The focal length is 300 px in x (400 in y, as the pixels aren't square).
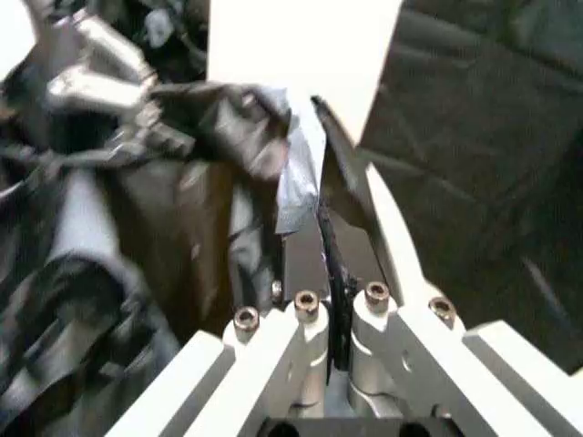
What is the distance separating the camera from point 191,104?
0.675 feet

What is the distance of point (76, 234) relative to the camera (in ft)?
0.514

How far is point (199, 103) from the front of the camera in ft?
0.672

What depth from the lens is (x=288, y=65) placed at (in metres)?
0.512

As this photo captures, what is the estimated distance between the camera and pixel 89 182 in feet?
0.581

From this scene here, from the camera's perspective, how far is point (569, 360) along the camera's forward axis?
25.0 cm

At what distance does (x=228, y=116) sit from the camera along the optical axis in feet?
0.655

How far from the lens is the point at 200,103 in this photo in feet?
0.672
